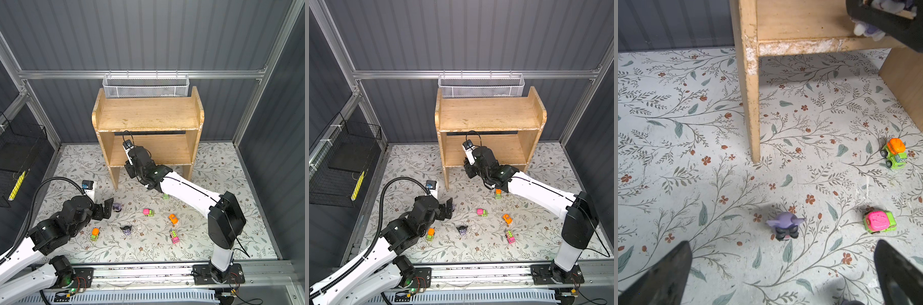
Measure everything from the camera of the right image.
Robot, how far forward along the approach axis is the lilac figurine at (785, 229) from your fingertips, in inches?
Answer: 4.2 inches
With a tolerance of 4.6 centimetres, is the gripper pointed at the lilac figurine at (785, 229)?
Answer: no
